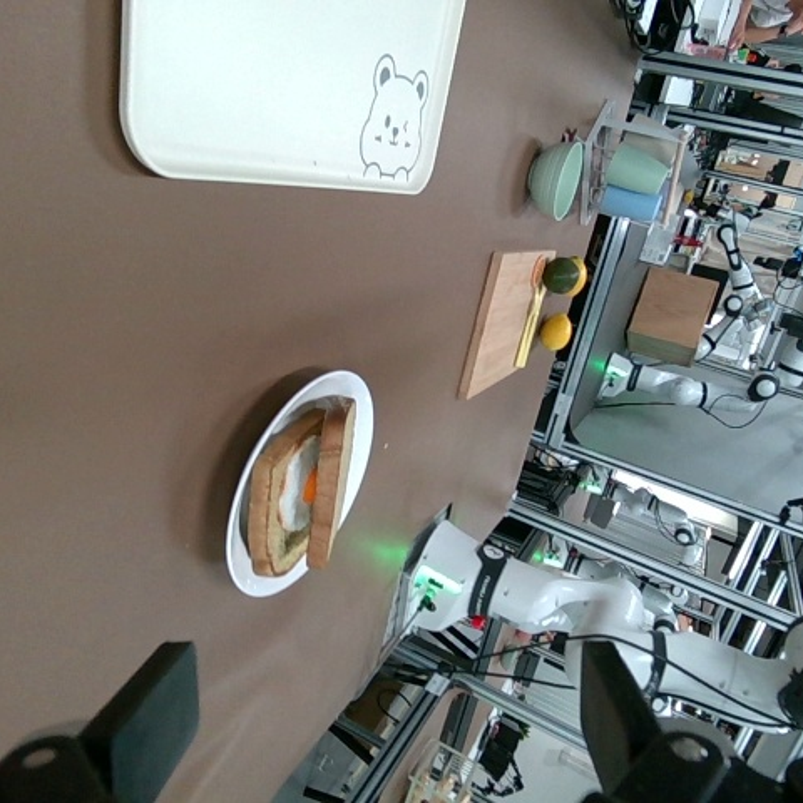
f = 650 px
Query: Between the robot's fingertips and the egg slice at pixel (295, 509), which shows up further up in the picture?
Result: The egg slice at pixel (295, 509)
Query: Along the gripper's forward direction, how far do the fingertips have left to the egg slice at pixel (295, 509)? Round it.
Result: Approx. 42 centimetres
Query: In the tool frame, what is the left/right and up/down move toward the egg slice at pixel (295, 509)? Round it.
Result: 12 centimetres left, then 7 centimetres down
